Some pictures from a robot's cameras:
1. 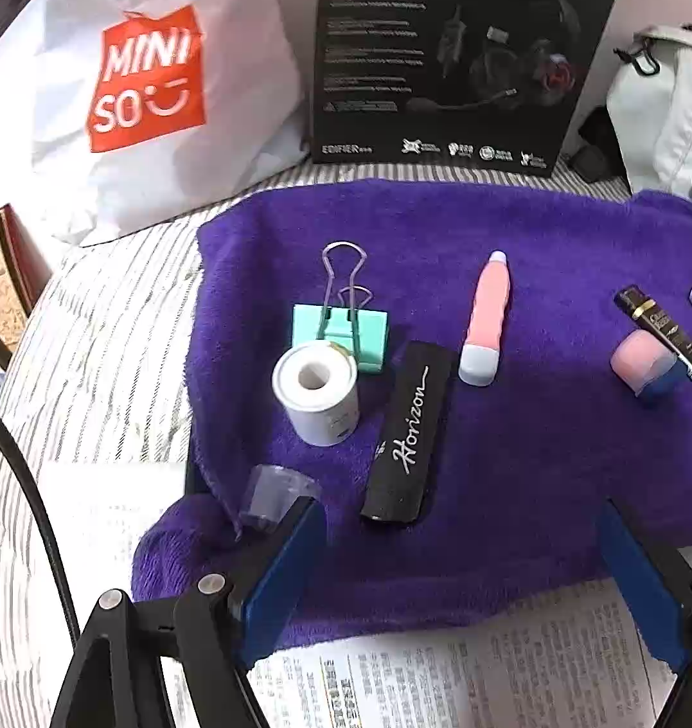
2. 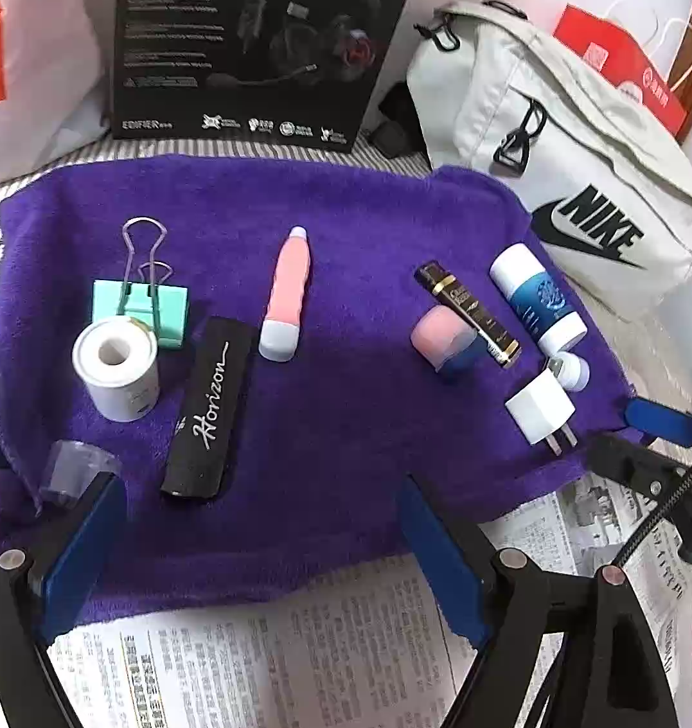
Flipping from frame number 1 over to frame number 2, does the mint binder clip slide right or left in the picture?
Left.
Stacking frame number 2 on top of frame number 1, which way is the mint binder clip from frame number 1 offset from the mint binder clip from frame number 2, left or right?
Right.
